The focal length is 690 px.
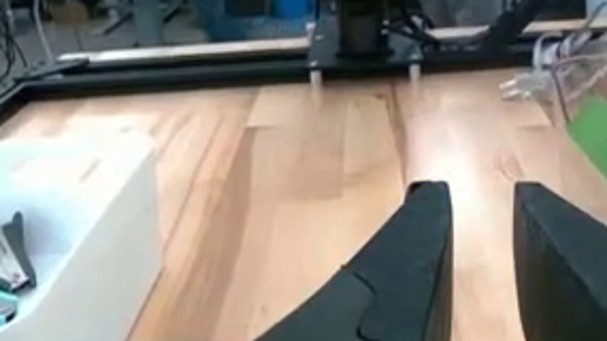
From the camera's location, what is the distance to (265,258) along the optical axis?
46.0 centimetres

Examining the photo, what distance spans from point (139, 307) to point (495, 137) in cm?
31.9

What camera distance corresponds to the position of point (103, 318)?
36.9cm

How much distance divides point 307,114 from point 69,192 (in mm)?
264

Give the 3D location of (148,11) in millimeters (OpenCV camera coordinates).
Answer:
(-564, -591, 2633)

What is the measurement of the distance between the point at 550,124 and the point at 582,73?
0.299 feet

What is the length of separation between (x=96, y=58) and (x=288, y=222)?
1.574 ft

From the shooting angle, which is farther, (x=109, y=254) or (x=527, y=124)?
(x=527, y=124)

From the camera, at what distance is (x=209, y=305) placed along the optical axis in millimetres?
422

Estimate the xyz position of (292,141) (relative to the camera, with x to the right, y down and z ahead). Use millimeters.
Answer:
(-7, -26, 623)

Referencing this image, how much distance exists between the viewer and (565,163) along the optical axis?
0.52 metres

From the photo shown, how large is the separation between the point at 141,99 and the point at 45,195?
1.018 ft

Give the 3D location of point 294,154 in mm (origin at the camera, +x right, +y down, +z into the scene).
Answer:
(-5, -15, 599)

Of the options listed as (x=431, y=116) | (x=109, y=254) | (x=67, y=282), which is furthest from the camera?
(x=431, y=116)

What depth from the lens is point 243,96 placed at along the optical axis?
0.74m

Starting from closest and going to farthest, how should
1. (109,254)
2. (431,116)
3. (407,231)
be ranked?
(407,231) → (109,254) → (431,116)

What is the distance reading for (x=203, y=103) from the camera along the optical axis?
73.6 centimetres

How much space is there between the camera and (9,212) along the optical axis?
47.8 centimetres

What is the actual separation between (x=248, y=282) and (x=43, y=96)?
0.47 meters

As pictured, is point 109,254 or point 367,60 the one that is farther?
point 367,60

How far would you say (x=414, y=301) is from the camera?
0.227ft

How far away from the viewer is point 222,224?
50.5cm

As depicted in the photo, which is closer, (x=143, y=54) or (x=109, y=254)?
(x=109, y=254)
